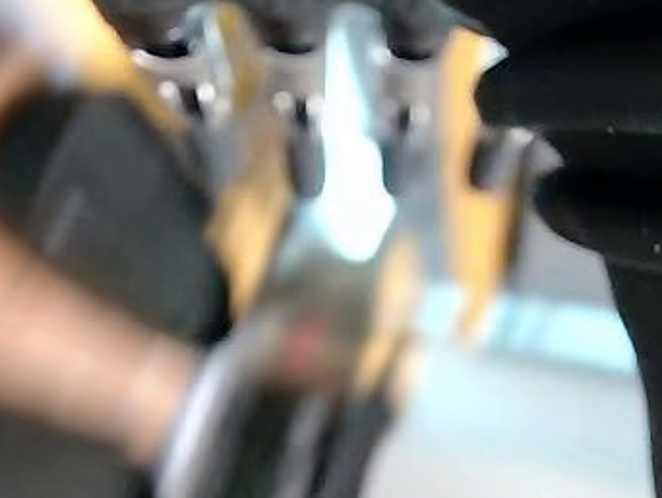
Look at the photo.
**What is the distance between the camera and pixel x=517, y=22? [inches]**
2.7 in

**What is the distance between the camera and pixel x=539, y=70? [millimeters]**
66 mm

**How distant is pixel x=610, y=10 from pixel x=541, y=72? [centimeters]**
0.8 cm

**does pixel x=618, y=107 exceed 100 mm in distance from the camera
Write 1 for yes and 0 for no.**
0

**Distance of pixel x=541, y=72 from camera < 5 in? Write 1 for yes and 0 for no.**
1

